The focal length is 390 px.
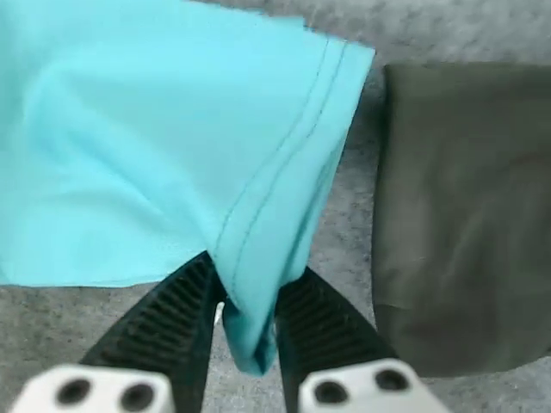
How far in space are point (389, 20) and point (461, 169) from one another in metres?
0.07

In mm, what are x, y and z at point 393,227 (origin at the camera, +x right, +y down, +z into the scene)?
(61, 13, 193)

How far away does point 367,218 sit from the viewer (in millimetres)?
204

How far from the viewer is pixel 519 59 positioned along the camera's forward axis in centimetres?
17.8

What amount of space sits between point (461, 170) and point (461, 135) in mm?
16

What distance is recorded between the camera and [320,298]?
10.5cm

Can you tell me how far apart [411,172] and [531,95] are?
5.9cm

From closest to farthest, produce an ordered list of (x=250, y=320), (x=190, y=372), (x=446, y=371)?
1. (x=190, y=372)
2. (x=250, y=320)
3. (x=446, y=371)

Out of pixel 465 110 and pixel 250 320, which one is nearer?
pixel 250 320

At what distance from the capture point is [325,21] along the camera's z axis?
7.06 inches

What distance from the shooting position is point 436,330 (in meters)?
0.20

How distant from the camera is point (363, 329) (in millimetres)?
93

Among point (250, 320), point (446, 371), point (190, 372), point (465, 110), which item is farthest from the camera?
point (446, 371)

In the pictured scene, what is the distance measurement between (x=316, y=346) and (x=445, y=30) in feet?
0.51

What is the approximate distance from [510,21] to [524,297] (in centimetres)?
12.9

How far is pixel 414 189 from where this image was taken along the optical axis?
18.5cm

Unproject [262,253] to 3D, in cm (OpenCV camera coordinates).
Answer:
(-0.3, 1.6, 11.8)

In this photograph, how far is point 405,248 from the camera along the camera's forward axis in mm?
193

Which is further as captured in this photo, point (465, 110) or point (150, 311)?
point (465, 110)

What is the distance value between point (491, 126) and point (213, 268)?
0.448 ft

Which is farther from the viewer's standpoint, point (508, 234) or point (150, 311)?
point (508, 234)

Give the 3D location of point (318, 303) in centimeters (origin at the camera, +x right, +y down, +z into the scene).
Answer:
(1.3, 2.7, 10.3)

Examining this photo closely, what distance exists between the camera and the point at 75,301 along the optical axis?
8.90 inches
